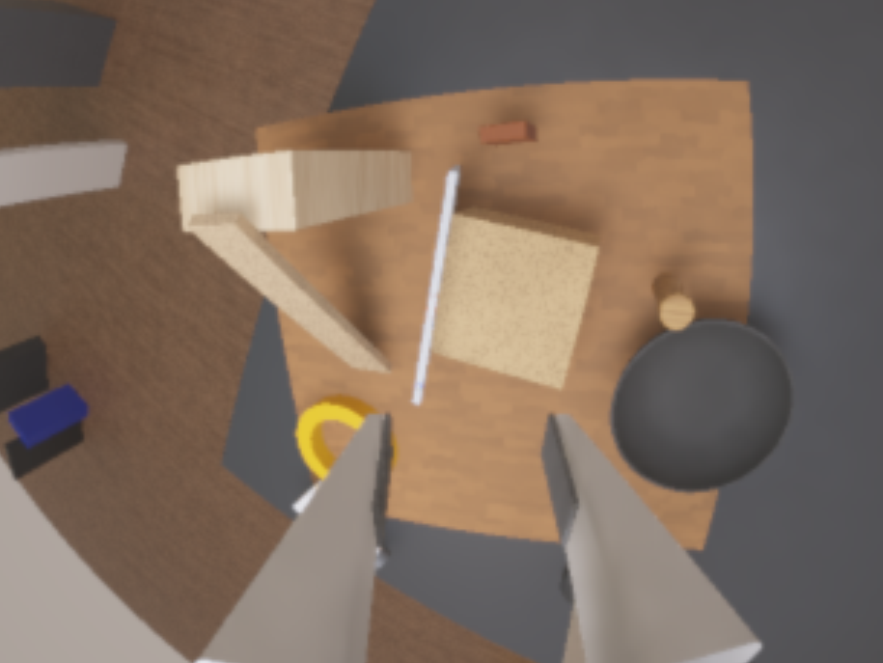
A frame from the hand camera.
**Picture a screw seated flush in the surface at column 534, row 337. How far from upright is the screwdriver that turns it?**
0°

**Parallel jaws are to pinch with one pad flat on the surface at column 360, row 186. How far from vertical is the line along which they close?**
90°

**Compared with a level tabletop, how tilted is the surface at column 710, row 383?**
0°

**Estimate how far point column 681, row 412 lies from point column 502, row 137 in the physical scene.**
0.27 m

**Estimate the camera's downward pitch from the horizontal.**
62°

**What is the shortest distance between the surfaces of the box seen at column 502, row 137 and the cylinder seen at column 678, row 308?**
0.14 m

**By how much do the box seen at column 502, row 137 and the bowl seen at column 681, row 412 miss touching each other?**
0.17 m

